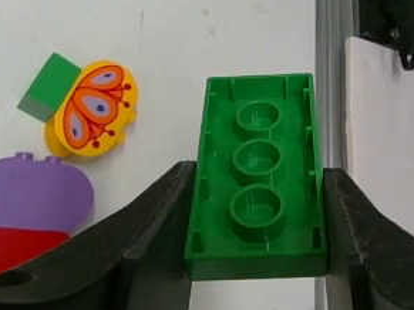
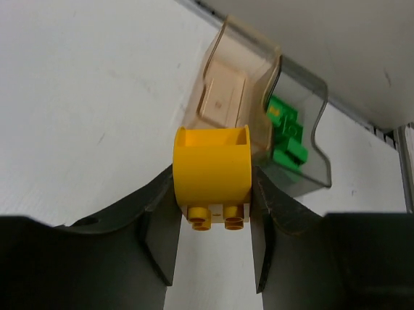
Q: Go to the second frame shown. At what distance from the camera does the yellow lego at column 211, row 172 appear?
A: 11.5 cm.
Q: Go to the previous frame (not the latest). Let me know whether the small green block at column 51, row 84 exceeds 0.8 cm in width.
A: Yes.
